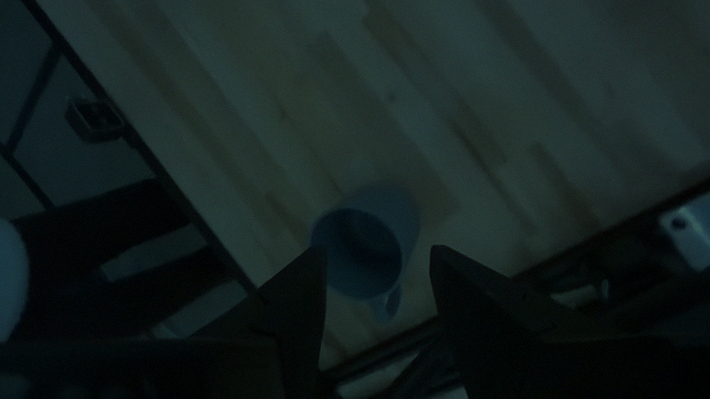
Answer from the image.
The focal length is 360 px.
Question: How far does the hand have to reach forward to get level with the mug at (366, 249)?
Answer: 25 cm from the fingertips.

